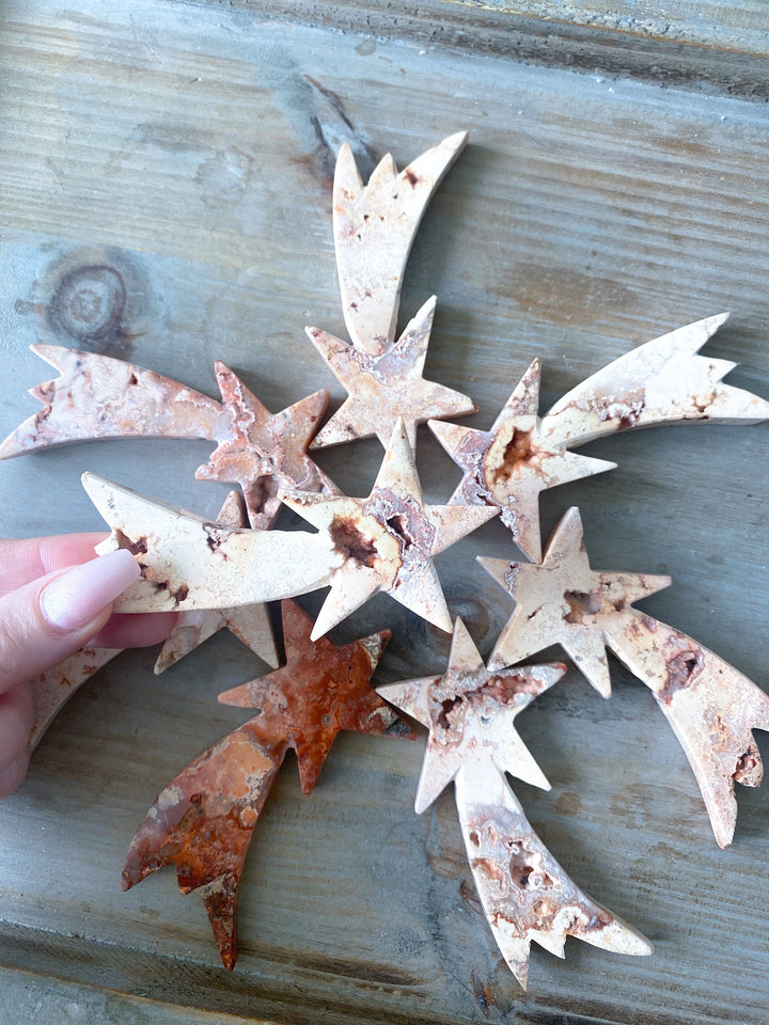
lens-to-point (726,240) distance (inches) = 8.0
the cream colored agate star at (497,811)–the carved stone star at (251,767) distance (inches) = 2.0
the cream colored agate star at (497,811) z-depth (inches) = 7.7
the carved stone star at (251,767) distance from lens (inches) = 7.8
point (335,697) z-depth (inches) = 7.8
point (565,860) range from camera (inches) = 8.0
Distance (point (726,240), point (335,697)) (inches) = 5.0
